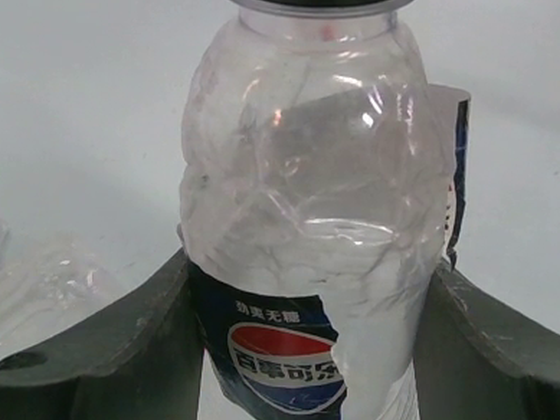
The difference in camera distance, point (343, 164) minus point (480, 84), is -26.4 centimeters.
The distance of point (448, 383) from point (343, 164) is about 4.7 centimeters.
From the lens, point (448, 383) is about 10.2 centimeters away.
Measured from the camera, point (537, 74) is 34.6 centimeters away.
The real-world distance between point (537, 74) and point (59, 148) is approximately 32.3 centimeters.
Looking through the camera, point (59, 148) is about 39.5 centimeters away.
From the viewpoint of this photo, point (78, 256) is 35.9 centimeters away.
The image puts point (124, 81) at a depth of 40.9 centimeters.
